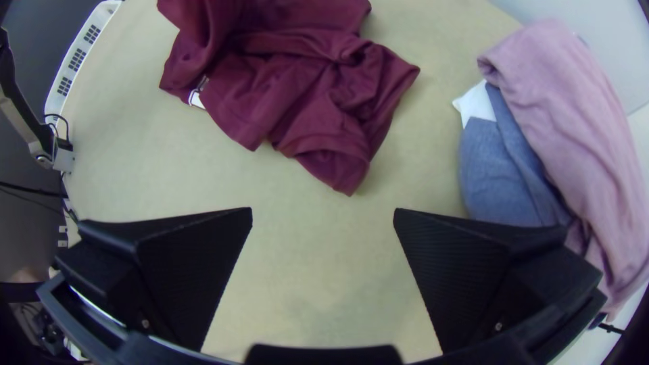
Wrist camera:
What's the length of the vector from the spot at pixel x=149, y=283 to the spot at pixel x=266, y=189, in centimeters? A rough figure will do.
Around 20 centimeters.
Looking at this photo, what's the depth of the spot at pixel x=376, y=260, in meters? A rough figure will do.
Around 0.21 meters.
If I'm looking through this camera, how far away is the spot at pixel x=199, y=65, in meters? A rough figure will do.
Around 0.25 meters.
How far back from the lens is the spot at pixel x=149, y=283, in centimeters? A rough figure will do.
Around 4 centimeters.
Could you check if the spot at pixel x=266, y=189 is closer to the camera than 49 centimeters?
Yes.
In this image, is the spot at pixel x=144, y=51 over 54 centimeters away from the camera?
No.
